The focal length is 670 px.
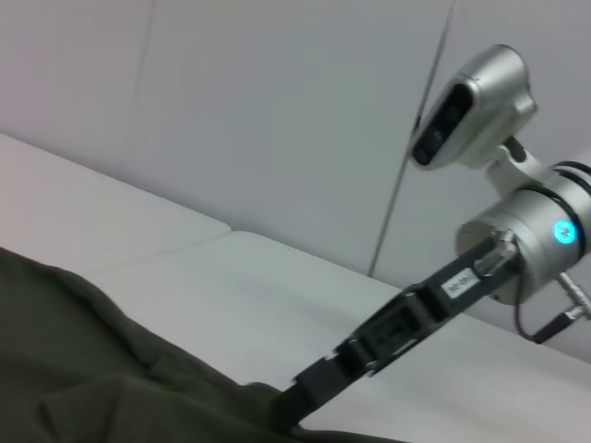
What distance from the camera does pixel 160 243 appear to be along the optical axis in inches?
29.01

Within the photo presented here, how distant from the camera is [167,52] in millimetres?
897

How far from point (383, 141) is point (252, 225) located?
20.6cm

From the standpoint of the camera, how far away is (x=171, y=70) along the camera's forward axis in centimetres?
89.8

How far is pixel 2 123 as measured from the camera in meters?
1.011

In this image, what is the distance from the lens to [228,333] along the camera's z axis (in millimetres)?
564

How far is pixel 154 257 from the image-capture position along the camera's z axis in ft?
2.264

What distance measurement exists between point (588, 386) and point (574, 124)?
0.895ft

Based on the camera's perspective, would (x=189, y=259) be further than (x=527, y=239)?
Yes

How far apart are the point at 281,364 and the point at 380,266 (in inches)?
12.54

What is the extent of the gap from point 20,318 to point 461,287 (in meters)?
0.309

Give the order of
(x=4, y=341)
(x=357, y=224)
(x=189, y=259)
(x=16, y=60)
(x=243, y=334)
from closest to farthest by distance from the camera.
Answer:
(x=4, y=341) < (x=243, y=334) < (x=189, y=259) < (x=357, y=224) < (x=16, y=60)

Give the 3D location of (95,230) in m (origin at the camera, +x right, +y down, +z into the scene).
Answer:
(-0.212, 0.009, 0.719)

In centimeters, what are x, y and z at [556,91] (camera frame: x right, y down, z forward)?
(27.9, -14.0, 72.7)

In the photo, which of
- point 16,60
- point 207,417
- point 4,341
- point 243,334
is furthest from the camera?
point 16,60

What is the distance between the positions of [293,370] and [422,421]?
10.5 centimetres

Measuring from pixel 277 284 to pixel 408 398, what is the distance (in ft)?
0.719

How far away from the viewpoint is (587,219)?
434mm

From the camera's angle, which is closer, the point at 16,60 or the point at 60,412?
the point at 60,412

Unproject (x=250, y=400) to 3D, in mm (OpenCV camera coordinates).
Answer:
(-29, 116, 434)

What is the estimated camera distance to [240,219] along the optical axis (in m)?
0.889

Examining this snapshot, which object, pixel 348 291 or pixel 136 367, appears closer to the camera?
pixel 136 367

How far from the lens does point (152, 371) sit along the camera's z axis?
46.0 centimetres
